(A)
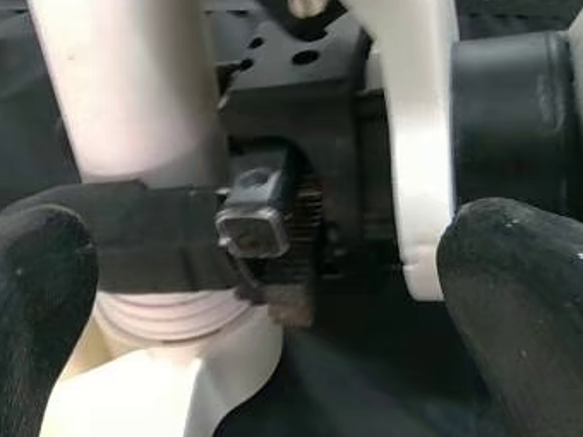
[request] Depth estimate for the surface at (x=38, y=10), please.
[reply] 5.5 in
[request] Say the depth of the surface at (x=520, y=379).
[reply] 3.5 in
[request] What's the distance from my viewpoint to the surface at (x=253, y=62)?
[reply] 5.5 in
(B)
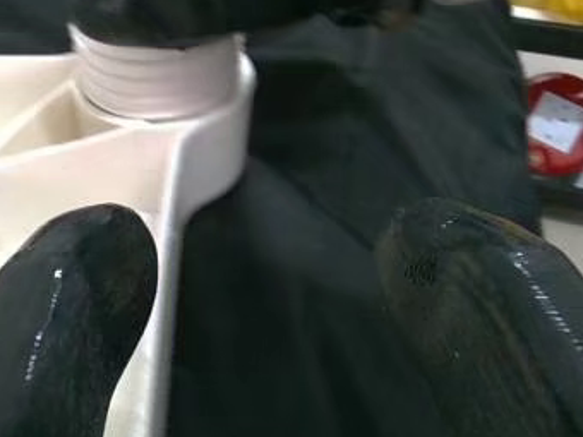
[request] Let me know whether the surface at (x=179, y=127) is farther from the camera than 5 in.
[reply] yes
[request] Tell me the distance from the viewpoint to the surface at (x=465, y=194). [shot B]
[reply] 9.5 in
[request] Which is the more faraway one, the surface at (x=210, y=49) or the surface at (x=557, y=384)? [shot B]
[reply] the surface at (x=210, y=49)
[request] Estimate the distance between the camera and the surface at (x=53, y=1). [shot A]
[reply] 5.3 in
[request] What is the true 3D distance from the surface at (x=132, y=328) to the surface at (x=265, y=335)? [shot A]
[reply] 1.4 in
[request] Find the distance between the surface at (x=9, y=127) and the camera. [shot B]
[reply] 8.6 in
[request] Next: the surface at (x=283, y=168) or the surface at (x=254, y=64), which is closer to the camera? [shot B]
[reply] the surface at (x=283, y=168)
